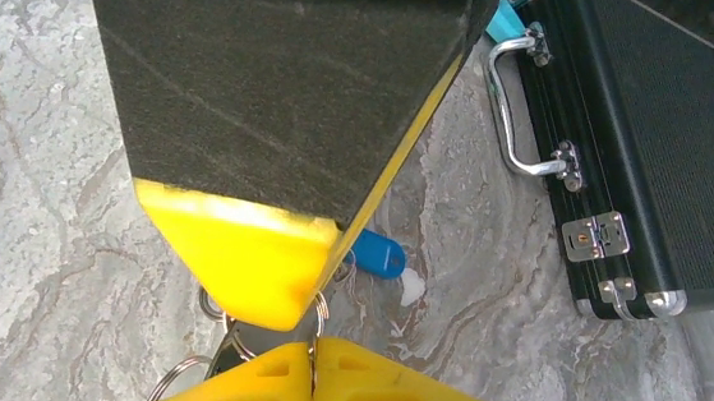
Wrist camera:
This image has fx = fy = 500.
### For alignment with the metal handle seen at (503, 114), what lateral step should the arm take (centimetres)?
Probably 13.9 cm right.

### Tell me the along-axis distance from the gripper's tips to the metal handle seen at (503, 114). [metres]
I'd say 0.268 m.

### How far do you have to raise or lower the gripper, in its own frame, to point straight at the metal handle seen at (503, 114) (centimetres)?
Go 3.7 cm down.

